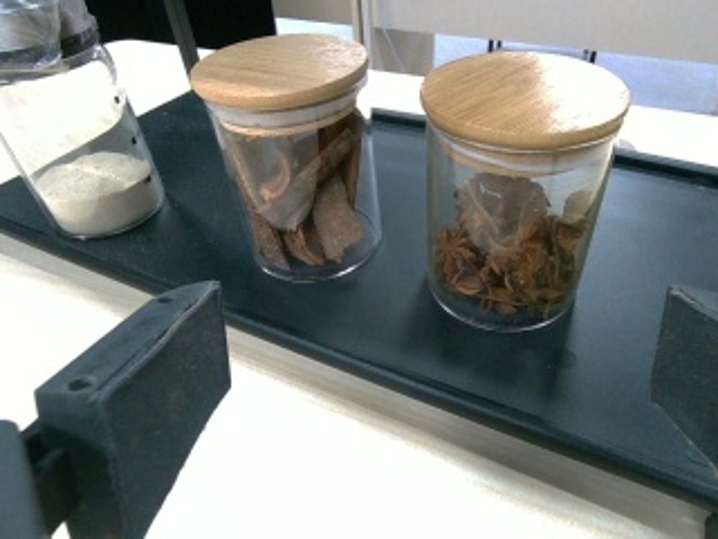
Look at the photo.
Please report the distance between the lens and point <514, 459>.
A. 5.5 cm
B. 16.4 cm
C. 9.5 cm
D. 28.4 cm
B.
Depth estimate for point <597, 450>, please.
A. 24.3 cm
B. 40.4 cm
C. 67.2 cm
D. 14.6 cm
D.
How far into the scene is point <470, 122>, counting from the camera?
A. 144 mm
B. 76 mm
A.
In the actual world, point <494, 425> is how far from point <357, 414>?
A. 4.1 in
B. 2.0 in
B.
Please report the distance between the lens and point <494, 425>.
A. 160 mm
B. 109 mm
A.
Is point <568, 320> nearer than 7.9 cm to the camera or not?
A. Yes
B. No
B.
